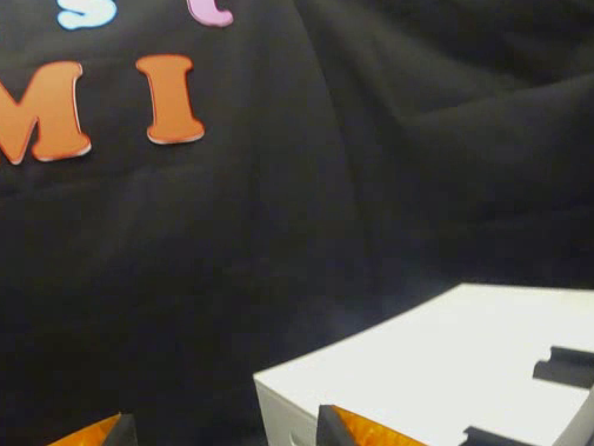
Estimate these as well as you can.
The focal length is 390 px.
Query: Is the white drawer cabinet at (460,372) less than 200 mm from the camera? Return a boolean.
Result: False
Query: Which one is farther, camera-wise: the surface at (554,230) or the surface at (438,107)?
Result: The surface at (438,107).
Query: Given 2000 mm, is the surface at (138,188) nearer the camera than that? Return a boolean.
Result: True
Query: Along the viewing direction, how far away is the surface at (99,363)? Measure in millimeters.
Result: 970 mm.
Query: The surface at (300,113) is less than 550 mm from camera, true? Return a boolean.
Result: False
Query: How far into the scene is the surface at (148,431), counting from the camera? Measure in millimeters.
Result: 1042 mm.
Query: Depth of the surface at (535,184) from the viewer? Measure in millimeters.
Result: 938 mm.
